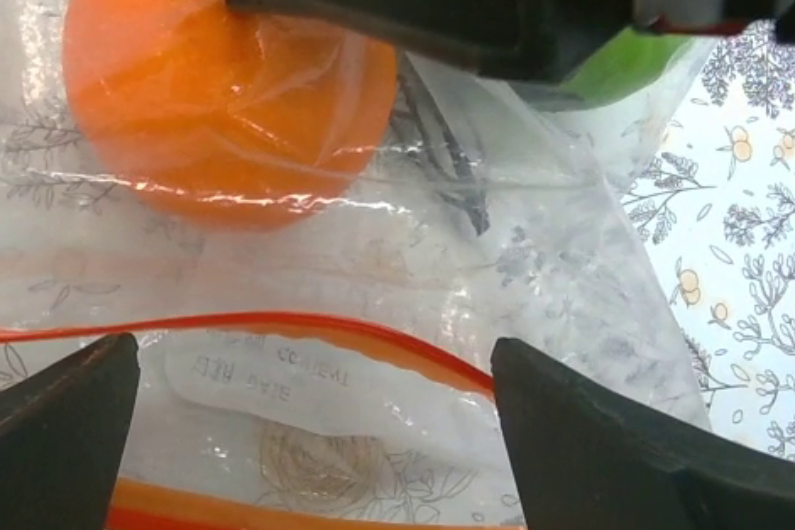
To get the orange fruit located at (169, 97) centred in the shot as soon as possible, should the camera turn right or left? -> Left
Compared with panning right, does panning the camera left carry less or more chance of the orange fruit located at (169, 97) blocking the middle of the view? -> More
